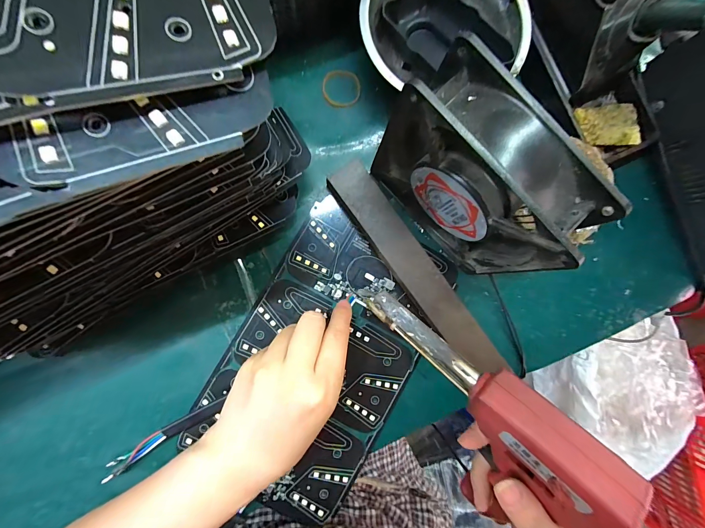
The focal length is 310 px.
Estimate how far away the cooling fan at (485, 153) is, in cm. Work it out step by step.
Endpoints: (405, 84), (577, 267)
True size ≈ 16.3 cm
Size in pixels = √((577 - 405)² + (267 - 84)²) = 251 px
Distance = focal length × true size / size in pixels = 310 × 16.3 / 251 = 20.1 cm
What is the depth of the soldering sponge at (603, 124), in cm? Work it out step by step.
Endpoints: (577, 123), (638, 123)
True size ≈ 4.9 cm
Size in pixels = 638 - 577 = 61 px
Distance = focal length × true size / size in pixels = 310 × 4.9 / 61 = 24.9 cm
